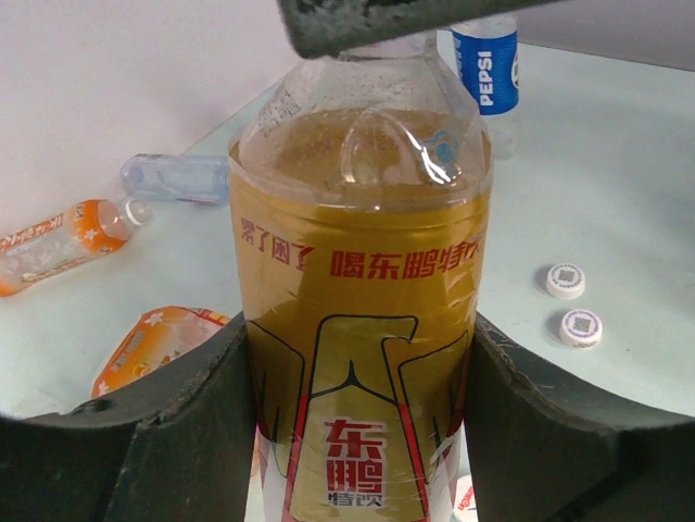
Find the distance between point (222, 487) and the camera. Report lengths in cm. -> Its depth is about 9.1 cm.
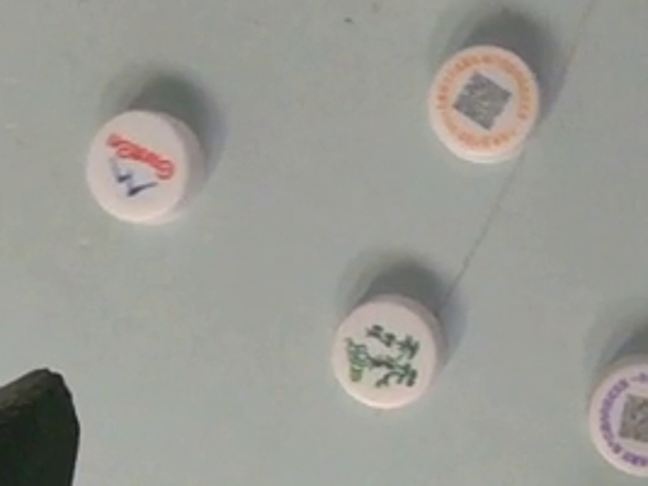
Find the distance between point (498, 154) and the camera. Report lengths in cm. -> Its depth is about 27.1 cm.
